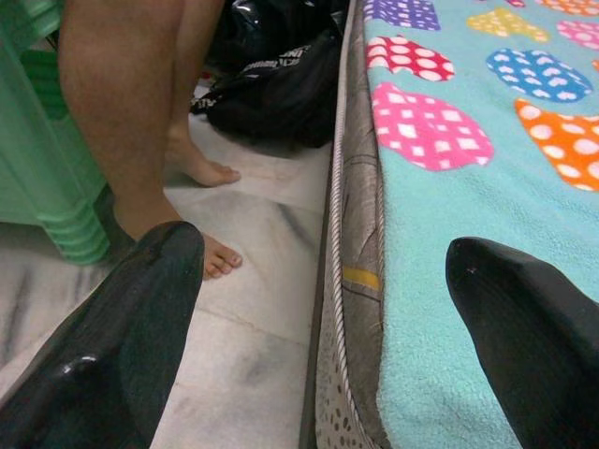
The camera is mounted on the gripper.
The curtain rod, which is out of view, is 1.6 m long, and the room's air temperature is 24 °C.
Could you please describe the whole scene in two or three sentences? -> A mattress covered by a light blue cloth with colourful patterned shapes fills the right side of the view. On the left, a person's bare legs and feet are on a pale marble-like floor, next to a green plastic item, with black bags behind. Two dark gripper fingers reach in from the lower corners.
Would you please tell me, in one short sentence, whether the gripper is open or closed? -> The gripper is open.
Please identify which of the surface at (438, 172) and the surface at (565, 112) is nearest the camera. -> surface at (438, 172)
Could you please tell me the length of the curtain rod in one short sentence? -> The curtain rod is 1.6 m long.
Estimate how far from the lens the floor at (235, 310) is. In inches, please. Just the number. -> 27.6
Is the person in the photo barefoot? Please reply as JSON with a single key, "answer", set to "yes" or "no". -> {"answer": "yes"}
